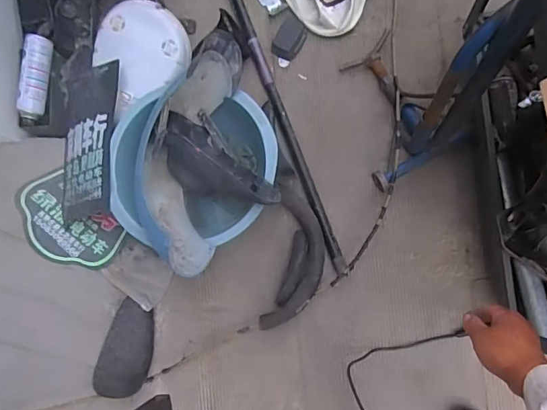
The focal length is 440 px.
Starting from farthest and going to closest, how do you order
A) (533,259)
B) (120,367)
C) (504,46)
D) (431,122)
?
1. (120,367)
2. (431,122)
3. (533,259)
4. (504,46)

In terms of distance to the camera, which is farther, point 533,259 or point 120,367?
point 120,367

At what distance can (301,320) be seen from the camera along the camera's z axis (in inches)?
38.89

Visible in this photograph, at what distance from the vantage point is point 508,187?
2.836 ft

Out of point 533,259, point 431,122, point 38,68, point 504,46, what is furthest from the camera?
point 38,68

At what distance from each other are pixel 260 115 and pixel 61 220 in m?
0.53

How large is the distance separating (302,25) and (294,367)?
2.651 ft

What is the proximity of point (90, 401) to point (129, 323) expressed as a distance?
215 millimetres

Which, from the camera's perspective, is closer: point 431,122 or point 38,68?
point 431,122

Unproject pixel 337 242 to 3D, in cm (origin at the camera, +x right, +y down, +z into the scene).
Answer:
(14.9, 9.0, 100.0)

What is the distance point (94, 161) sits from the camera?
1000 mm

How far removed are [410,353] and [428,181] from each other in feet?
1.28

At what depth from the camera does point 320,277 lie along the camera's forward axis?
982 millimetres

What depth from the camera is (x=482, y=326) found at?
489 mm

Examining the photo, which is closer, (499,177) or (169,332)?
(499,177)

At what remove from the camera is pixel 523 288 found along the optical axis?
80.2cm

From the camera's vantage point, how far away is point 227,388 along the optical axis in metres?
0.99

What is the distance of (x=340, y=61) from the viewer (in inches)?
42.24

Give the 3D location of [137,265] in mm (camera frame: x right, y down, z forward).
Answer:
(-308, 143, 1039)

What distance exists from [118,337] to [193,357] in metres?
0.17

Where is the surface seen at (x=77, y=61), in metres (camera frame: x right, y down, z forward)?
(-0.461, -0.334, 1.138)

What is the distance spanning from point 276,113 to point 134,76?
1.075 feet

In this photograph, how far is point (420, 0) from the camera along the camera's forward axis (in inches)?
42.51
